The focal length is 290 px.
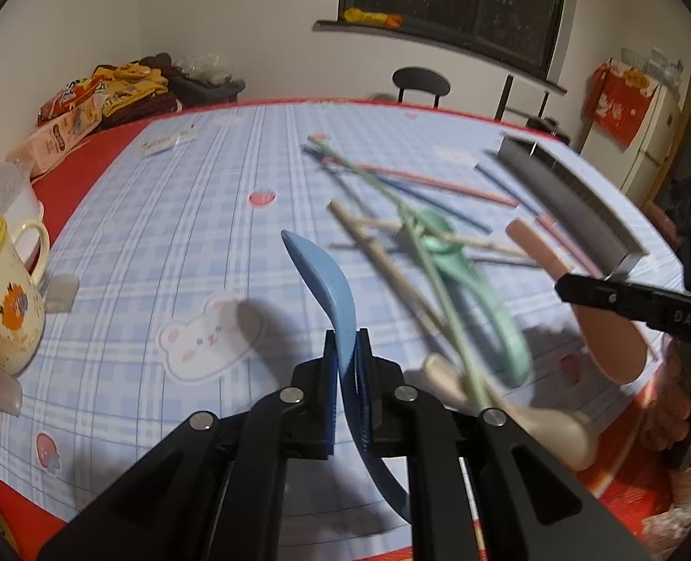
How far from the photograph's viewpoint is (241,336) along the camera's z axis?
0.516 feet

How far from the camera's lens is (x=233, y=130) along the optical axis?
35.6 centimetres

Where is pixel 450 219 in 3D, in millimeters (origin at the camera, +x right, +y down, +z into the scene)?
(98, -57, 253)

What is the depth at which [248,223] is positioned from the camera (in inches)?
8.71

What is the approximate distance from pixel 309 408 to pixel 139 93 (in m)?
0.821

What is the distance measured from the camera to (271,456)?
0.057 metres

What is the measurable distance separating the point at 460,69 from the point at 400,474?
1578mm

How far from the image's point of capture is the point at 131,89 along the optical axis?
1.582 ft

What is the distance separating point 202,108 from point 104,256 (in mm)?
420

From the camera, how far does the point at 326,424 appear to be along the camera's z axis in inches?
2.91

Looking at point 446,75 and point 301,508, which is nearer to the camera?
point 301,508

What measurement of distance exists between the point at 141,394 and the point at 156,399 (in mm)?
12

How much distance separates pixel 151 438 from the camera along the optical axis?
0.108 metres

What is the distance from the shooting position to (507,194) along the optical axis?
305 millimetres

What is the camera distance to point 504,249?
9.15 inches

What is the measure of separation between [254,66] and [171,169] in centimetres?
99.8

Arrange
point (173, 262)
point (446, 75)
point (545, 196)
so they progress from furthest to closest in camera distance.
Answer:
point (446, 75)
point (545, 196)
point (173, 262)

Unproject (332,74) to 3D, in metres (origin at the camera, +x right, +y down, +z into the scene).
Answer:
(-0.055, -0.889, 1.017)

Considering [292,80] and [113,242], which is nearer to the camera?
[113,242]

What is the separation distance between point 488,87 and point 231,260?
5.343ft

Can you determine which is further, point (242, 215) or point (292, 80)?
point (292, 80)

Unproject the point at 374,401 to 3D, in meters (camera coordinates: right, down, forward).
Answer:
(0.008, 0.035, 0.078)

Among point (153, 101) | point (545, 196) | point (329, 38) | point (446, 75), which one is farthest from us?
point (446, 75)
